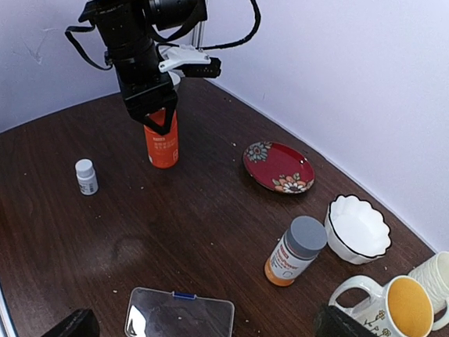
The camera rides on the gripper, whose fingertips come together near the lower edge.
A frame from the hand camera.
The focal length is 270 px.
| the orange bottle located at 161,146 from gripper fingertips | 39.2 centimeters. |
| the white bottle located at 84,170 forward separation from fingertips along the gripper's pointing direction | 31.1 centimeters. |
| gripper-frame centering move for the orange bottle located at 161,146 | 7.5 centimeters left and 3.6 centimeters down. |
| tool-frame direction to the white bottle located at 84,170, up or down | Down. |
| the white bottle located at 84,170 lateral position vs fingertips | 19.2 centimeters left. |
